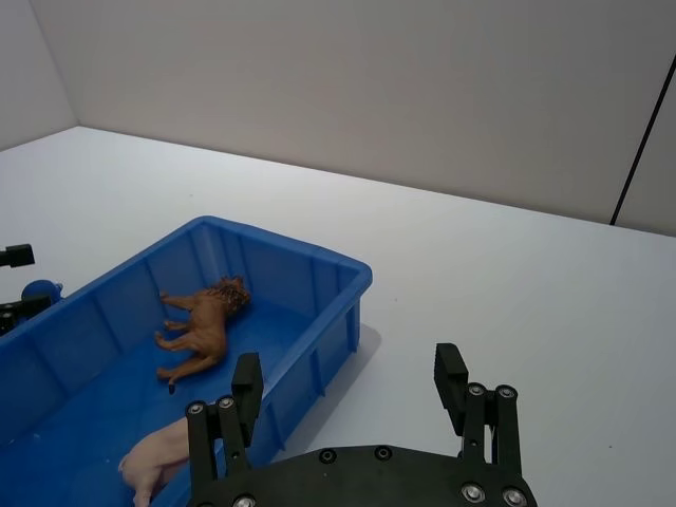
Is point (180,149) further away from the camera than point (658,385)? Write 1 for yes and 0 for no.
1
So how far is point (180,149) from the box seen at (316,260)? Tell me briefly.
Roughly 19.4 inches in a straight line.
depth of the box seen at (316,260)
Tell me briefly.
Somewhere near 12.7 inches.
Which is at a greater distance from the camera, point (595,205) or point (358,477)? Tell me briefly.
Point (595,205).
Where along the depth axis is point (45,226), counting from the camera? Tell me briefly.
Maybe 20.5 inches.
What depth would a depth sensor at the camera report for point (391,209)? Tell me briefly.
Around 20.1 inches.
